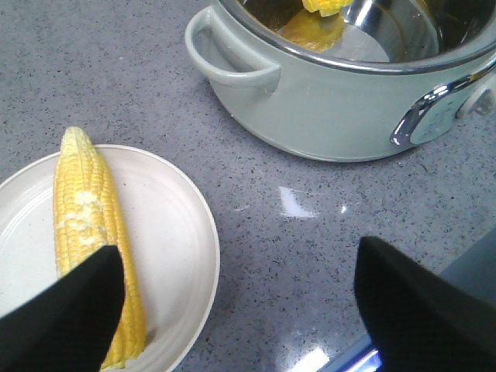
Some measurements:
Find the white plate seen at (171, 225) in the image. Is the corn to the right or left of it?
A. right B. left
B.
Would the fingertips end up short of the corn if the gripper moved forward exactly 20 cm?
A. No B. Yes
A.
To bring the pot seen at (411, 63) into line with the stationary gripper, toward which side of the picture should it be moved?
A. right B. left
B.
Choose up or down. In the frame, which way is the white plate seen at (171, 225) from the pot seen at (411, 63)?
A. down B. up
A.
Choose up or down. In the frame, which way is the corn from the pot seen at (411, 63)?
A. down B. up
A.
